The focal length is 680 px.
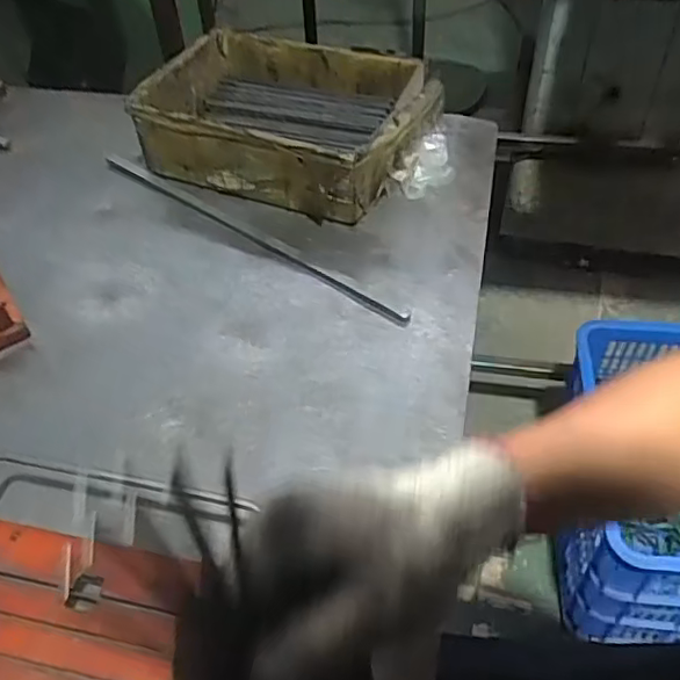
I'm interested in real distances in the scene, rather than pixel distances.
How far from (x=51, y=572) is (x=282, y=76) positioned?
1.757 ft

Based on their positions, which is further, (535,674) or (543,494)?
(535,674)

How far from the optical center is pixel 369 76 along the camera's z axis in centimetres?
67.6

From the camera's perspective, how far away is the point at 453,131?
2.243 ft

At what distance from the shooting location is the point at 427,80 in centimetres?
61.8

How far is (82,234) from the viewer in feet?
2.008

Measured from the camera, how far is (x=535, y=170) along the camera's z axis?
172.5 centimetres

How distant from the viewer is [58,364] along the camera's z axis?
510 millimetres

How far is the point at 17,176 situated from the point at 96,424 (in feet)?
1.061

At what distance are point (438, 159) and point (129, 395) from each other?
35.8cm

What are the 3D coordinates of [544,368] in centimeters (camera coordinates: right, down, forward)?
(36.5, 5.1, 120.6)

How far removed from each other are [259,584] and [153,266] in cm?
41.2

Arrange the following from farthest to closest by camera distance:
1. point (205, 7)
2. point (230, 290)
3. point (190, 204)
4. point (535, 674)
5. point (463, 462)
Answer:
point (205, 7) → point (190, 204) → point (230, 290) → point (535, 674) → point (463, 462)

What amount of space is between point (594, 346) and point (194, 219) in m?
0.696

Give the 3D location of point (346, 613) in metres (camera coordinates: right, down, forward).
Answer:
(0.002, 0.090, 0.223)

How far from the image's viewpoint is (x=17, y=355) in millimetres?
517

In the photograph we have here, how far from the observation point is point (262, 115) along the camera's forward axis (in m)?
0.694

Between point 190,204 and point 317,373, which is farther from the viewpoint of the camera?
point 190,204

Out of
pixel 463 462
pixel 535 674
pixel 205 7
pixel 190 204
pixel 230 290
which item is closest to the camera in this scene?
pixel 463 462

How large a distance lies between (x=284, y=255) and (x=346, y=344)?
10.9 cm

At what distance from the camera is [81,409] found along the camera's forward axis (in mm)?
482

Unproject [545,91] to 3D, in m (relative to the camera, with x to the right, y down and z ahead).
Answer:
(0.504, -0.610, 1.656)

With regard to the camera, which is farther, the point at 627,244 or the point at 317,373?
the point at 627,244
